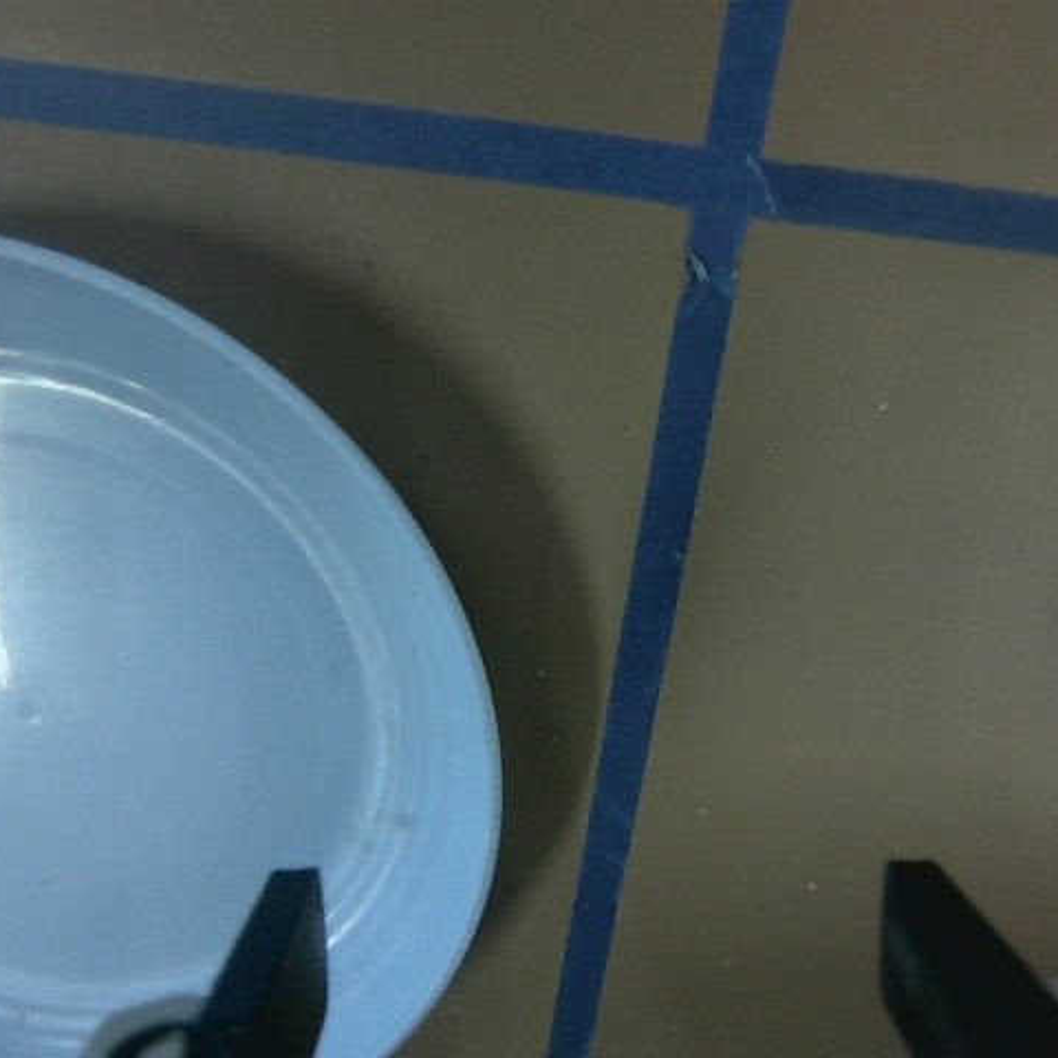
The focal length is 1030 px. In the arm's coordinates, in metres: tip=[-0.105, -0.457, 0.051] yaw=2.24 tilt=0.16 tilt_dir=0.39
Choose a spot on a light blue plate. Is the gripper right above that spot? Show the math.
Light blue plate: at (148, 660)
Where the gripper would land: (590, 739)
Error right in the picture ≈ -0.089 m
Error up in the picture ≈ 0.021 m
Picture right, in the arm's axes = (cos(yaw), sin(yaw)) = (cos(2.24), sin(2.24)) = (-0.620, 0.784)
Picture up, in the arm's axes = (-sin(yaw), cos(yaw)) = (-0.784, -0.620)
Move = error right · picture right + error up · picture up = -0.089 · (-0.620, 0.784) + 0.021 · (-0.784, -0.620) = (0.039, -0.083) m
New position = tip + move = (-0.105, -0.457) + (0.039, -0.083) = (-0.066, -0.540) m
Length of the move = √(0.039² + (-0.083)²) = 0.092 m
Lined up (within 0.02 m)? 0.092 ≥ 0.02, so no
